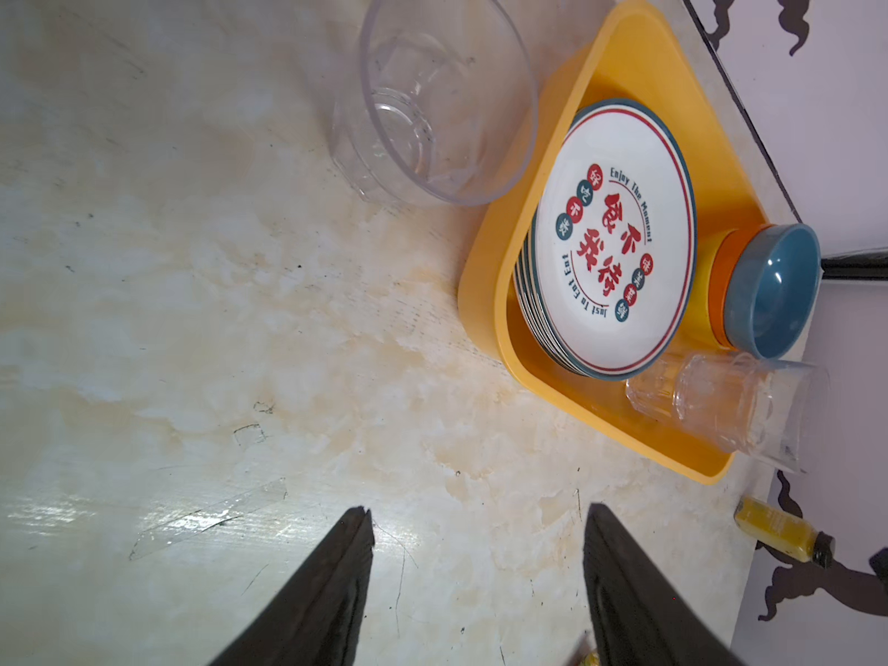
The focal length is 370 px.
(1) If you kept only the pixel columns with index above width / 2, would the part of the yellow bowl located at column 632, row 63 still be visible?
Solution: yes
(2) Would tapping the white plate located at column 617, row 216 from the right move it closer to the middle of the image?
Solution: yes
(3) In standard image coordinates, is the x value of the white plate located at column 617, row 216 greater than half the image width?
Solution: yes
